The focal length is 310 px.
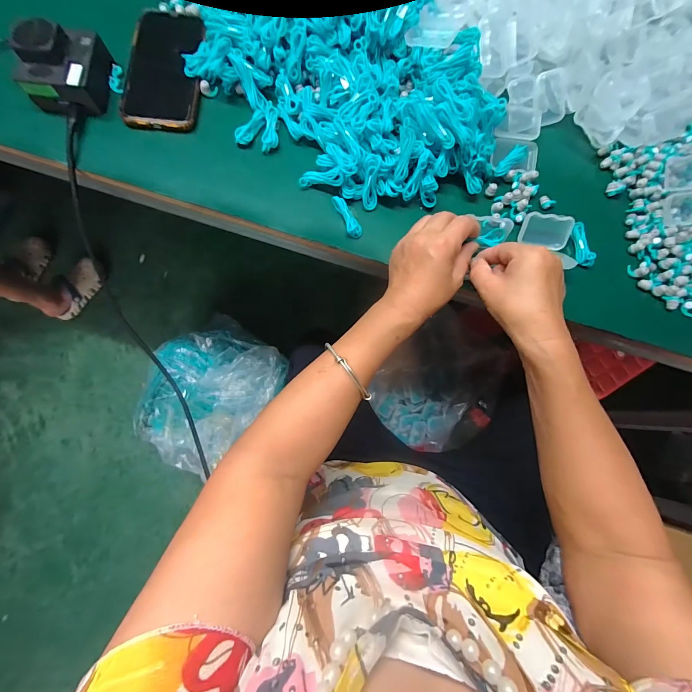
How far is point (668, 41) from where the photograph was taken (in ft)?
1.316

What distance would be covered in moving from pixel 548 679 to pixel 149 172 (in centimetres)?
53.1

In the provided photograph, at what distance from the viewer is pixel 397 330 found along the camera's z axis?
29.9 cm

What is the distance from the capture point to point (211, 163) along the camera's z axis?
0.352m

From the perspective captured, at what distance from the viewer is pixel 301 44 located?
1.117 feet

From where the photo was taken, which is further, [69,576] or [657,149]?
[69,576]

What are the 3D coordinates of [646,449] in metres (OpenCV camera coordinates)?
(1.182, 0.407, 1.219)

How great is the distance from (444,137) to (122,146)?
35.5 centimetres

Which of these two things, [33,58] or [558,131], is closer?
[33,58]

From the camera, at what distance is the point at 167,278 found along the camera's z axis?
108.6cm

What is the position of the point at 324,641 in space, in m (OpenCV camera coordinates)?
(-0.011, 0.160, 0.172)

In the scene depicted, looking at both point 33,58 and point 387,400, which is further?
point 387,400

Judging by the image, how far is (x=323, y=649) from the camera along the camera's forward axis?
16.8 centimetres

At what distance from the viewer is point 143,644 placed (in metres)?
0.153

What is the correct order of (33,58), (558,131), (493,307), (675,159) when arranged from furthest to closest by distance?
(558,131), (675,159), (33,58), (493,307)

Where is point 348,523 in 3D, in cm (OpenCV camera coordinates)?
(0.3, 15.9, 28.3)

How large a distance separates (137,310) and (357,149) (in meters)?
1.035

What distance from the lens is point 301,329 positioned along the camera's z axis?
1275 millimetres

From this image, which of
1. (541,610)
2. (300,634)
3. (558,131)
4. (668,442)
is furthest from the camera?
(668,442)

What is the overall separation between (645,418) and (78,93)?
1.230 meters

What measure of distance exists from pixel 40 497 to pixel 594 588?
1403mm

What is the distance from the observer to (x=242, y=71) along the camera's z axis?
13.68 inches

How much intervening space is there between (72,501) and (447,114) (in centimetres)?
139.5
